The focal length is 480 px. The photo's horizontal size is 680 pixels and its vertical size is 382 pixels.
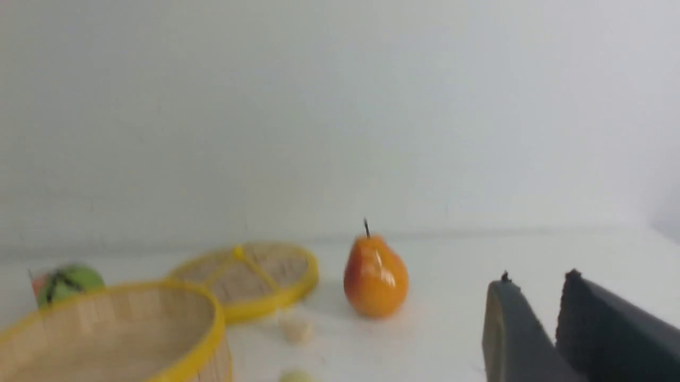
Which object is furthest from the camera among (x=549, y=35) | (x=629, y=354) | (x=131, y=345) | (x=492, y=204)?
(x=492, y=204)

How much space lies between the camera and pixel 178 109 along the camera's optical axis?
29.68 inches

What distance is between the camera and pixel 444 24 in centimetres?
70.4

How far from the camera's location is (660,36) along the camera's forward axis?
71.5cm

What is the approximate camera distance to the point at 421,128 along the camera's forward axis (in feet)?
2.494

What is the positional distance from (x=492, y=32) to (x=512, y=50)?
4.1 cm

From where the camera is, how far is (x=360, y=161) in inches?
30.71

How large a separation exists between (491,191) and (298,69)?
0.364m

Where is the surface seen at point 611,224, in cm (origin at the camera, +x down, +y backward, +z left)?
(4.0, -79.5, -42.8)

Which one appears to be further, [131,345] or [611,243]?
[611,243]

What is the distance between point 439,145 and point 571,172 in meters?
0.217

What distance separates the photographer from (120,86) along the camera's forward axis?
743 millimetres

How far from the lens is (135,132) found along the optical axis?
0.770 metres

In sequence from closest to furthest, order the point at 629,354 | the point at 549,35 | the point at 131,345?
the point at 629,354 → the point at 131,345 → the point at 549,35

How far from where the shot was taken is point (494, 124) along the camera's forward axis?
0.757 meters

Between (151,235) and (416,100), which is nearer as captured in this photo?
(416,100)

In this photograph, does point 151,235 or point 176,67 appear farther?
point 151,235

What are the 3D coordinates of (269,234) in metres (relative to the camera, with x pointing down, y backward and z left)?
(0.058, -0.829, 0.139)

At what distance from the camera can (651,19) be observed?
27.83 inches

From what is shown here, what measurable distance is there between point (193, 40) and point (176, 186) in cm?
23.7

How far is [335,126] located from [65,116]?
426mm

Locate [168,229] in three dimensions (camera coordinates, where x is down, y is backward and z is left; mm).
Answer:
(51, -828, 312)

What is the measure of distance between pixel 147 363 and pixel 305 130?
1.332 feet
